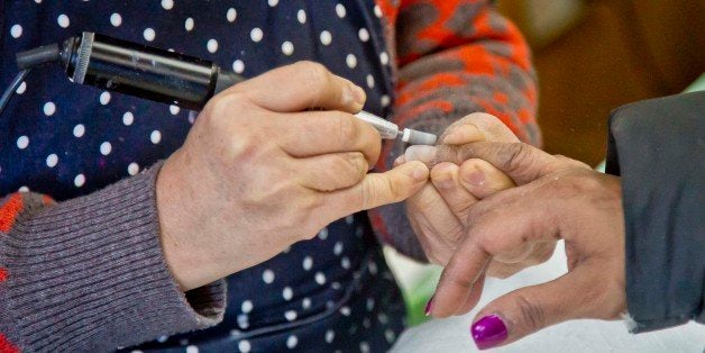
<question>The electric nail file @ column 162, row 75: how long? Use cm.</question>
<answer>The actual length of the electric nail file @ column 162, row 75 is close to 17.8 cm.</answer>
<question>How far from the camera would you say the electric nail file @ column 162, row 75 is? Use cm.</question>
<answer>In camera coordinates, the electric nail file @ column 162, row 75 has a depth of 48.1 cm.</answer>
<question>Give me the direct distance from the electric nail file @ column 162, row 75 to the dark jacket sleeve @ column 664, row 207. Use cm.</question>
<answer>The vector from the electric nail file @ column 162, row 75 to the dark jacket sleeve @ column 664, row 207 has a length of 21.0 cm.</answer>
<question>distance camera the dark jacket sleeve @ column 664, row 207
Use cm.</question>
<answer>From the lens, the dark jacket sleeve @ column 664, row 207 is about 41.3 cm away.</answer>
